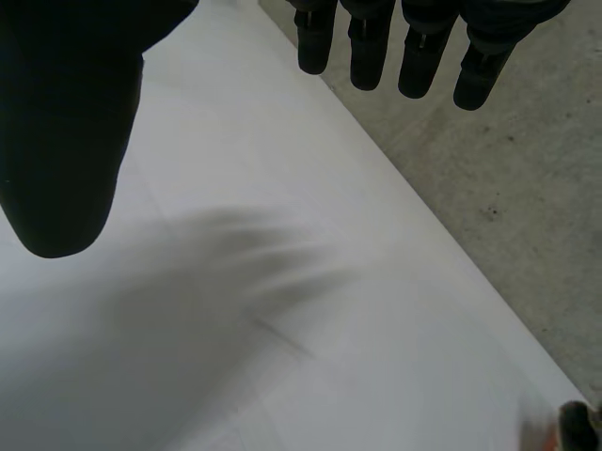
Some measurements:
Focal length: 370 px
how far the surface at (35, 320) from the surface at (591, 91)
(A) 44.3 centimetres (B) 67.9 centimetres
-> (B)
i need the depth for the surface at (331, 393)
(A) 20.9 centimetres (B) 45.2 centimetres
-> (A)
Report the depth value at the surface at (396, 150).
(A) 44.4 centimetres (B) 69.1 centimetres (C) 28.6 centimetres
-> (B)
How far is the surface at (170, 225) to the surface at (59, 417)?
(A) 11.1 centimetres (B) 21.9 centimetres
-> (A)
